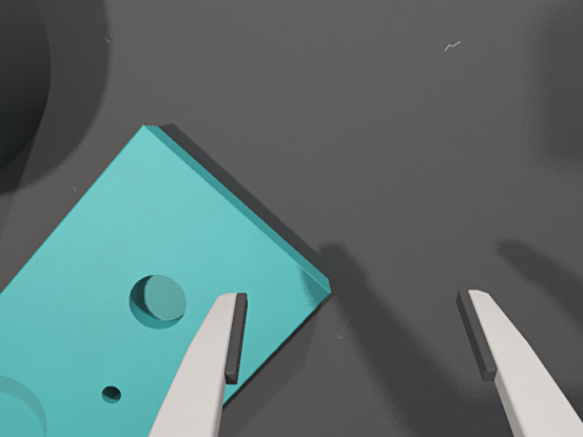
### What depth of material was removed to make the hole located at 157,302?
0.4 in.

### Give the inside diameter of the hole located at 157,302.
0.8 in.

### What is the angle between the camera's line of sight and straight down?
8°.

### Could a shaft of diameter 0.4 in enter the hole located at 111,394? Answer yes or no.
No.

